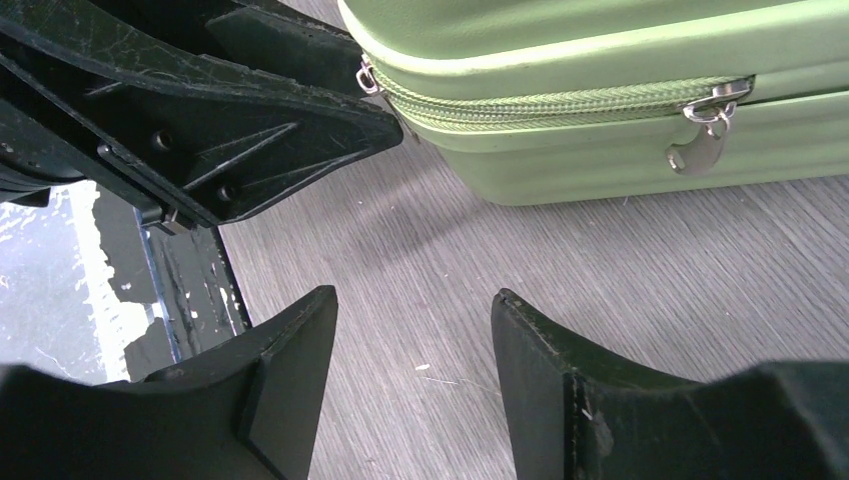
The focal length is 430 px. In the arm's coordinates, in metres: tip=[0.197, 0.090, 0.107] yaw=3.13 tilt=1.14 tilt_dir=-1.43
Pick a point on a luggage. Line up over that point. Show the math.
Luggage: at (579, 100)
Going straight down, the gripper lands at: (468, 318)
Error right in the image ≈ 0.057 m
Error up in the image ≈ 0.044 m
Image right, in the arm's axes = (cos(yaw), sin(yaw)) = (cos(3.13), sin(3.13)) = (-1.000, 0.012)
Image up, in the arm's axes = (-sin(yaw), cos(yaw)) = (-0.012, -1.000)
Move = error right × image right + error up × image up = 0.057 × (-1.000, 0.012) + 0.044 × (-0.012, -1.000) = (-0.058, -0.043) m
New position = tip + move = (0.197, 0.090) + (-0.058, -0.043) = (0.139, 0.047) m
Length of the move = √((-0.058)² + (-0.043)²) = 0.072 m
Already lined up (within 0.02 m)? 0.072 ≥ 0.02, so no
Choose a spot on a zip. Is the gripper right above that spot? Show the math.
Zip: at (703, 99)
Going straight down, the gripper lands at: (468, 318)
Error right in the image ≈ 0.085 m
Error up in the image ≈ 0.040 m
Image right, in the arm's axes = (cos(yaw), sin(yaw)) = (cos(3.13), sin(3.13)) = (-1.000, 0.012)
Image up, in the arm's axes = (-sin(yaw), cos(yaw)) = (-0.012, -1.000)
Move = error right × image right + error up × image up = 0.085 × (-1.000, 0.012) + 0.040 × (-0.012, -1.000) = (-0.085, -0.039) m
New position = tip + move = (0.197, 0.090) + (-0.085, -0.039) = (0.112, 0.051) m
Length of the move = √((-0.085)² + (-0.039)²) = 0.094 m
Lined up (within 0.02 m)? 0.094 ≥ 0.02, so no
